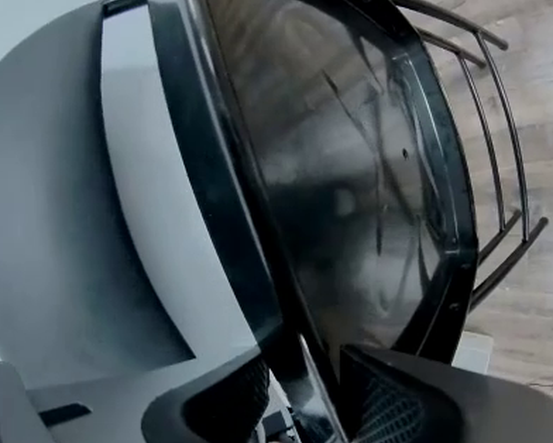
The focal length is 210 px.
In camera coordinates, the spot at 480,175 has a depth of 433 millimetres.
Along the camera's viewing axis, the spot at 487,208 is 432 millimetres out.
Depth-wise, of the spot at 491,201 and the spot at 485,325, the nearer is the spot at 491,201.
From the spot at 487,208 to the spot at 480,175 it is 94 millimetres.
Looking through the camera, the spot at 488,206 is about 427 millimetres away.
